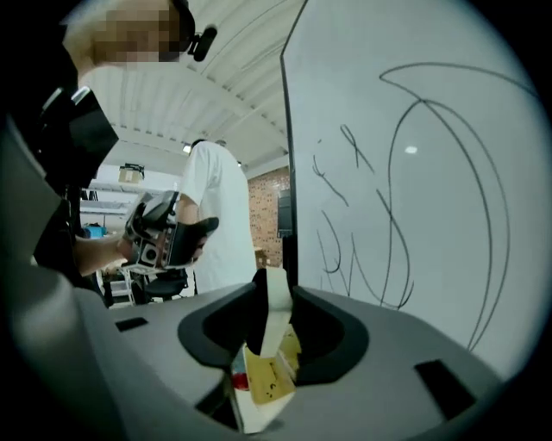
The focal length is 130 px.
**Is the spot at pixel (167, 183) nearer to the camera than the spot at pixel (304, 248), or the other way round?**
spot at pixel (304, 248)

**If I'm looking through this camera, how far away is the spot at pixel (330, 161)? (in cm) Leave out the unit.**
12.5

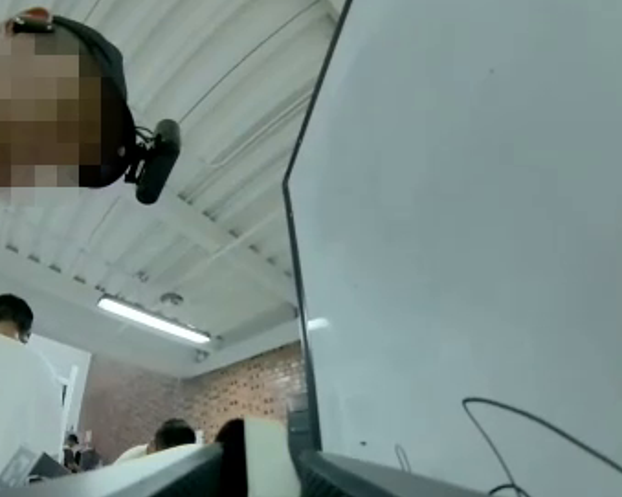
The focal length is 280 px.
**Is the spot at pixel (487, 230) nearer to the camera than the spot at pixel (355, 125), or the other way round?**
spot at pixel (487, 230)

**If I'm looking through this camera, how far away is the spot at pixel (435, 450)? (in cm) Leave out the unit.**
11.8

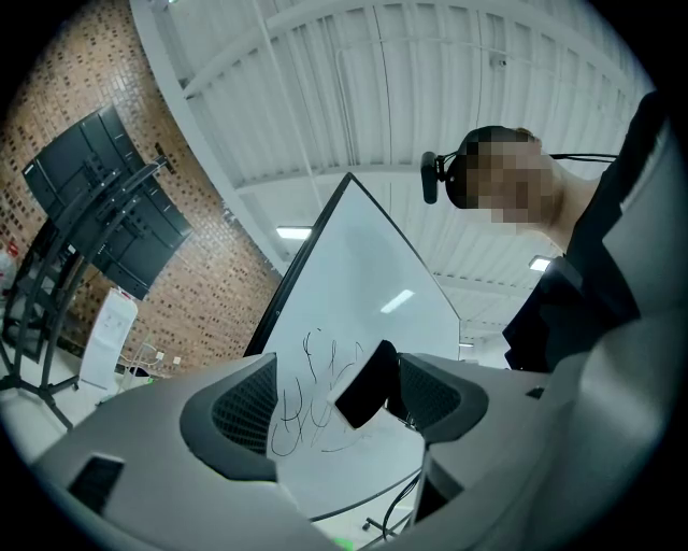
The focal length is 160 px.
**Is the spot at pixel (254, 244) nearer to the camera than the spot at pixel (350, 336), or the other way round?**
spot at pixel (350, 336)

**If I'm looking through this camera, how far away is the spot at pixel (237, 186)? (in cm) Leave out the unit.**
198.9

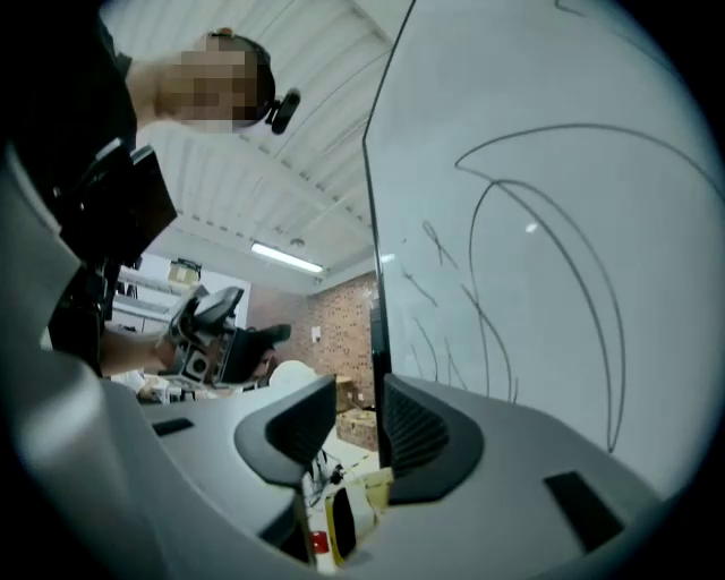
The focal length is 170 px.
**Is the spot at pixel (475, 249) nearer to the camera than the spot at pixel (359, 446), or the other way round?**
spot at pixel (475, 249)

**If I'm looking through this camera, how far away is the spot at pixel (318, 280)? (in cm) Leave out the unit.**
396.2

